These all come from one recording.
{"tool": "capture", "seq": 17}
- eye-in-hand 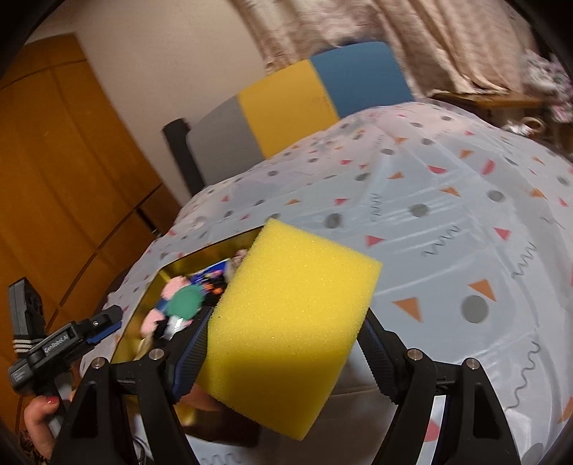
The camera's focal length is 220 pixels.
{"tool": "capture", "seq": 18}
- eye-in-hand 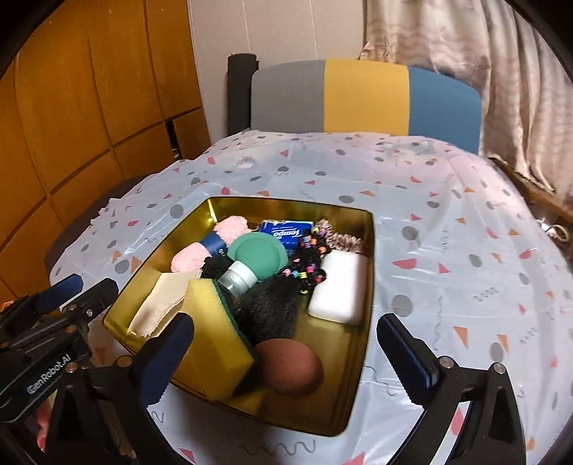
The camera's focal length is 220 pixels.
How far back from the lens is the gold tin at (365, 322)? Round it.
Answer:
About 19 centimetres.
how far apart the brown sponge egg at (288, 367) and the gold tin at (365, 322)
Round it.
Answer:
About 8 centimetres.
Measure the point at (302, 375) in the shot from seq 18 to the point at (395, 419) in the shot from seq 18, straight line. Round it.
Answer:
About 11 centimetres.
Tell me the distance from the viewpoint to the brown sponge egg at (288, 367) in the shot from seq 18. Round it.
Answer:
About 16 centimetres.
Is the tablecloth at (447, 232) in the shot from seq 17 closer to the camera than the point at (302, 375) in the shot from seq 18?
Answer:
No.
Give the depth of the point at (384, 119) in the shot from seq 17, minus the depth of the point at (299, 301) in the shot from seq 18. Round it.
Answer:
27 centimetres.
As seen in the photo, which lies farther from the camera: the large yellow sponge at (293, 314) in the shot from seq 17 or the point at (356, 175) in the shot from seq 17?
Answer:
The point at (356, 175) in the shot from seq 17.
